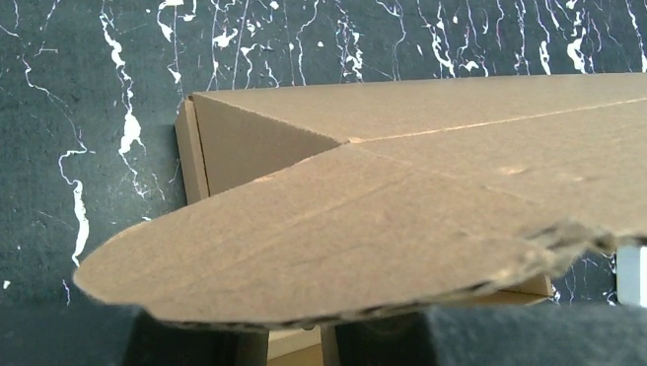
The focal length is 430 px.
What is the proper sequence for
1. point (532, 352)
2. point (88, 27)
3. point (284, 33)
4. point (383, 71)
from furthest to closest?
point (383, 71) → point (284, 33) → point (88, 27) → point (532, 352)

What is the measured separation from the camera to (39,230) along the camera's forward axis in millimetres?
255

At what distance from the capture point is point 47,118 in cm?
26.4

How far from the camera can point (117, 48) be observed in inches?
11.29

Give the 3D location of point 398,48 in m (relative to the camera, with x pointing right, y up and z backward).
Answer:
(0.068, 0.122, -0.390)

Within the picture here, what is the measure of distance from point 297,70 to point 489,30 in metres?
0.22

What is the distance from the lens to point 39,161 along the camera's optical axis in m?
0.26

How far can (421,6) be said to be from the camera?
408 millimetres

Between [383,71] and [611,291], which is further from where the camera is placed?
[611,291]

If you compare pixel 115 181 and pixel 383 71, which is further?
pixel 383 71

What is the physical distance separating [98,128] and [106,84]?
0.103 feet

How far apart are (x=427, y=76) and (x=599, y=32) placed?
0.893ft

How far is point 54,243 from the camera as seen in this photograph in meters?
0.26

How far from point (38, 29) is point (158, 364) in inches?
12.07

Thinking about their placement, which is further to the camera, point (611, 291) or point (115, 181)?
point (611, 291)

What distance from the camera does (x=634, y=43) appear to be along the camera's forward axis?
0.55 m

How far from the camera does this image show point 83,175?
26.9 cm

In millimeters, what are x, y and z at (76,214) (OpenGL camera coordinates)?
(-159, -20, -264)

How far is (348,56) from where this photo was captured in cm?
36.6

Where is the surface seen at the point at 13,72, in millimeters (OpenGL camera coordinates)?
(-198, 70, -258)

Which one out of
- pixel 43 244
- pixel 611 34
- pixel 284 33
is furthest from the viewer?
pixel 611 34

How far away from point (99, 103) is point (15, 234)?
0.320 ft

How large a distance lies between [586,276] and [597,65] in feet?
0.80
